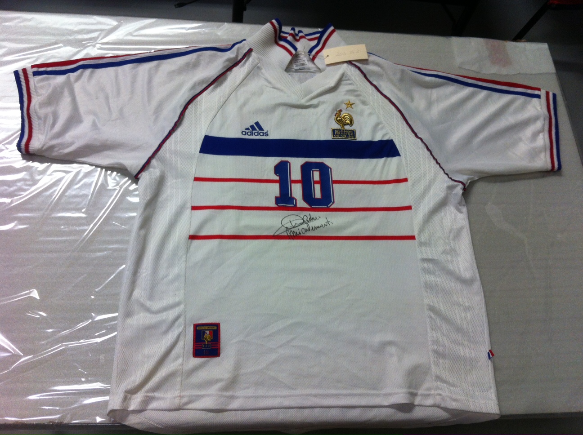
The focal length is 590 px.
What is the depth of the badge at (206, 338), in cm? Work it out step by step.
Endpoints: (206, 322), (206, 357)
True size ≈ 5.7 cm
Size in the image = 357 − 322 = 35 px
Depth = focal length × true size / size in the image = 590 × 5.7 / 35 = 96.1 cm
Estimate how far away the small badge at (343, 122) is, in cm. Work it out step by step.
Endpoints: (340, 109), (340, 139)
True size ≈ 6.0 cm
Size in the image = 139 − 109 = 30 px
Depth = focal length × true size / size in the image = 590 × 6.0 / 30 = 118.0 cm
